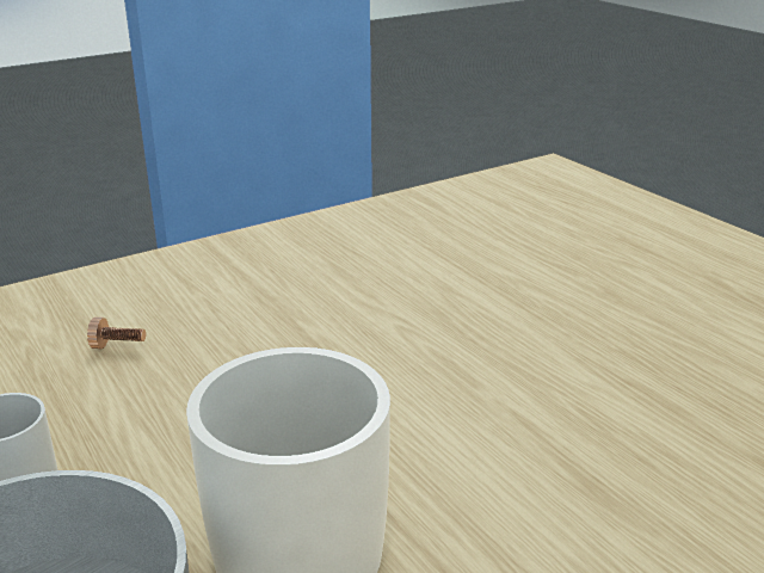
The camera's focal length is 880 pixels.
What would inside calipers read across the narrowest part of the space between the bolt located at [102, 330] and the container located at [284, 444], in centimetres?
16.0 centimeters.

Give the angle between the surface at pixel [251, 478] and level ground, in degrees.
90°.

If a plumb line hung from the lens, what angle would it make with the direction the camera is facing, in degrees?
62°.

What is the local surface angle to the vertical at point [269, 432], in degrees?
2°.

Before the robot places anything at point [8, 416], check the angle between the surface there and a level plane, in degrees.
90°.

